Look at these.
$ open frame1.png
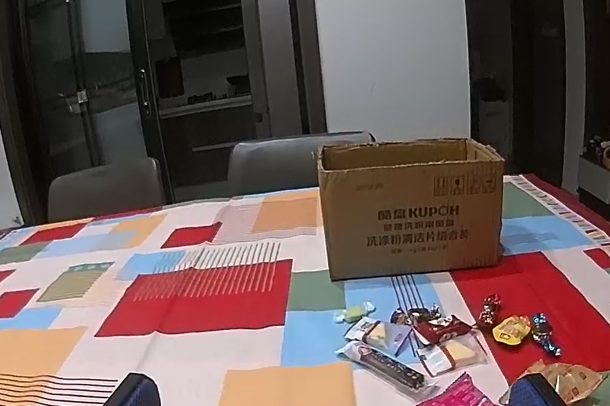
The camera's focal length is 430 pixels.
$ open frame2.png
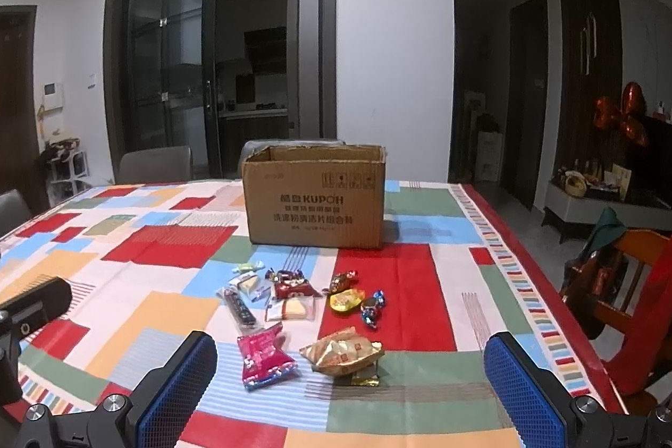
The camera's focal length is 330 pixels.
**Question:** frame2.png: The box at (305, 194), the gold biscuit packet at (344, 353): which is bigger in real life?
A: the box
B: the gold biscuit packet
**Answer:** A

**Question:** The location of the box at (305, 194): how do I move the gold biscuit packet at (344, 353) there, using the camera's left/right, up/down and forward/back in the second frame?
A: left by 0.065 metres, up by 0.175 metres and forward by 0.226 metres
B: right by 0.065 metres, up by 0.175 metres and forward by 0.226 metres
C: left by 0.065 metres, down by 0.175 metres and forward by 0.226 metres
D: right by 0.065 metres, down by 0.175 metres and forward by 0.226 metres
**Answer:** A

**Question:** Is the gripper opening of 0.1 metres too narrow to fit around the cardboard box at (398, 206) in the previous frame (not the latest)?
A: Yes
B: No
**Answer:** A

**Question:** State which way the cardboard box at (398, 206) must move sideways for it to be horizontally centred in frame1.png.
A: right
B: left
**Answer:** B

